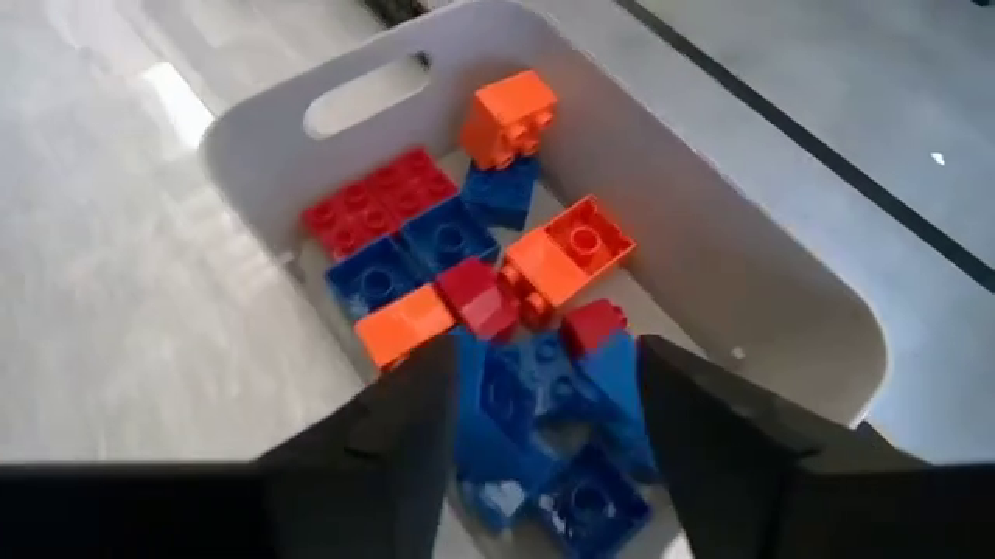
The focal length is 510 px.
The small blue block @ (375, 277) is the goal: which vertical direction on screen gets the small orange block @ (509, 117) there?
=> down
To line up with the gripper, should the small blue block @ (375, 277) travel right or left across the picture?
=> right
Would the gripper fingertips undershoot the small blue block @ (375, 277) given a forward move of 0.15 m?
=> no
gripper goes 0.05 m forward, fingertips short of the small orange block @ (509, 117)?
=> yes
